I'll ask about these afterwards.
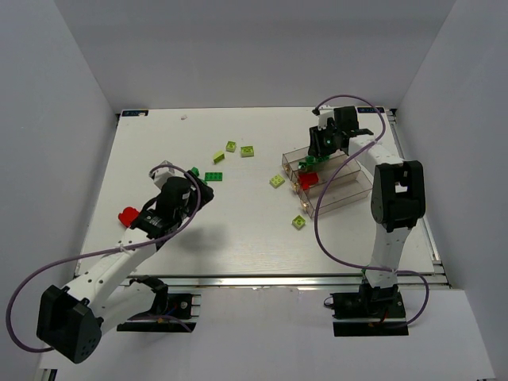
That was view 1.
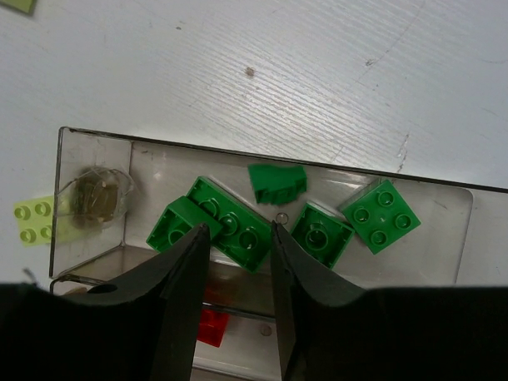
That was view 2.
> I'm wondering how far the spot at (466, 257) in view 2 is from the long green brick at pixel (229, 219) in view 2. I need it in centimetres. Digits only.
14.8
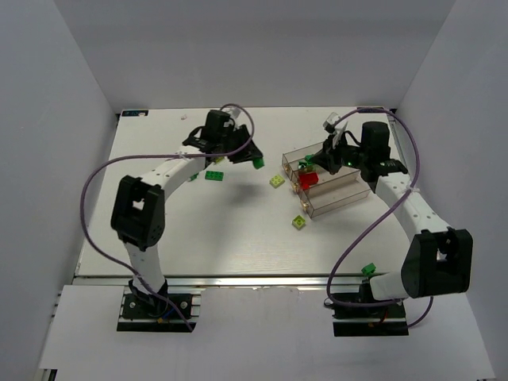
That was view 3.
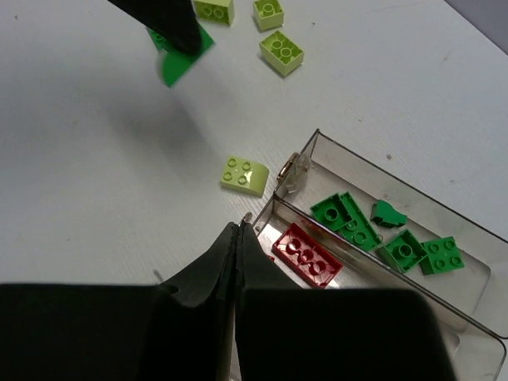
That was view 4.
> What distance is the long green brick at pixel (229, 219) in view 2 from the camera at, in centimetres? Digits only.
20.7
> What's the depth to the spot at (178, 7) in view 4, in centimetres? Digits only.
21.7
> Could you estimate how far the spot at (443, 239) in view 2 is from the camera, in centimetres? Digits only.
20.0
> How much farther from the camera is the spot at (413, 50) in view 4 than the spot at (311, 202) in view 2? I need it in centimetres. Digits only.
20.9
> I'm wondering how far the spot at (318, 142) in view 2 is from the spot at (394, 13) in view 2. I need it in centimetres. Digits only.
8.7
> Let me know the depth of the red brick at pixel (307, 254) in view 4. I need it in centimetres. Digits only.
32.6
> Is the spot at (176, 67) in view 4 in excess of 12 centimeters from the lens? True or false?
true
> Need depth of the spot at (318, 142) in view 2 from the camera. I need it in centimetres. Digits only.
20.6
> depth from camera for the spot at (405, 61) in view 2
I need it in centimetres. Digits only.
19.5
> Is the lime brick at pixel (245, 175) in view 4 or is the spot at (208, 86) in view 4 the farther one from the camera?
spot at (208, 86) in view 4
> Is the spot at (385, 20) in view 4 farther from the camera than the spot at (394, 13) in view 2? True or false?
true
